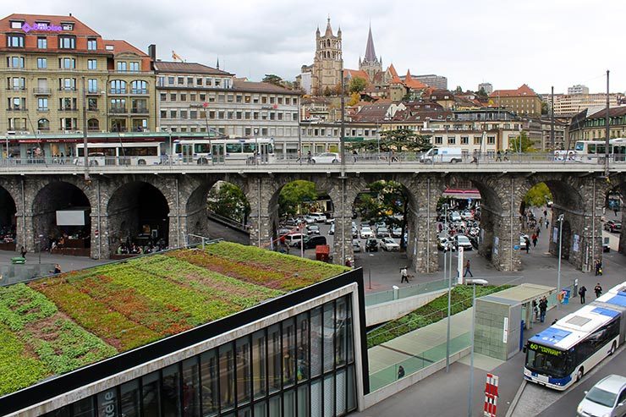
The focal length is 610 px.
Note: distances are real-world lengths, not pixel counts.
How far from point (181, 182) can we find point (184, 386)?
3496cm

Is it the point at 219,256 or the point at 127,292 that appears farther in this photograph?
the point at 219,256

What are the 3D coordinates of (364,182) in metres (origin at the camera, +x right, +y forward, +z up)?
(4.14, 49.16, 2.12)

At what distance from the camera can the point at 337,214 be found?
49.2m

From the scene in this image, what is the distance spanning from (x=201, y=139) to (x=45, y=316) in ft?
147

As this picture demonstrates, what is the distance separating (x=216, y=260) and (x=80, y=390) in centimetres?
1281

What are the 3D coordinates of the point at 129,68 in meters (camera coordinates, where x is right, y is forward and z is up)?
(-23.36, 77.44, 17.80)

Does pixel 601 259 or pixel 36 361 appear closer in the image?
pixel 36 361

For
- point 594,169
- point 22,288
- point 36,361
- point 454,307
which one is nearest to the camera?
point 36,361

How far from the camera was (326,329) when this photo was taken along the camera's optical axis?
23375 millimetres

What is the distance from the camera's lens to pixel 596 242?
4944 cm

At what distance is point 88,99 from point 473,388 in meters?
62.6

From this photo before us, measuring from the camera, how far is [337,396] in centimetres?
2408

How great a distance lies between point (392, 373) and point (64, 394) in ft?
50.8

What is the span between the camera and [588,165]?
159 feet

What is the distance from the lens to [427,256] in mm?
48906

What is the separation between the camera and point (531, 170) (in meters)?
48.0

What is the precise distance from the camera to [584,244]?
163 feet

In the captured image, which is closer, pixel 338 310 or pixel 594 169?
pixel 338 310

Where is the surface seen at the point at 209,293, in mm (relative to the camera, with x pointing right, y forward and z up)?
(-3874, 22703, -3194)

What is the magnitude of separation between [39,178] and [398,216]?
38.2 metres

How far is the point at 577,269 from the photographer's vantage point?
50531 mm

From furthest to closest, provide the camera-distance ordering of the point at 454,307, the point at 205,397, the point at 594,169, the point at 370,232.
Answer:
the point at 370,232
the point at 594,169
the point at 454,307
the point at 205,397
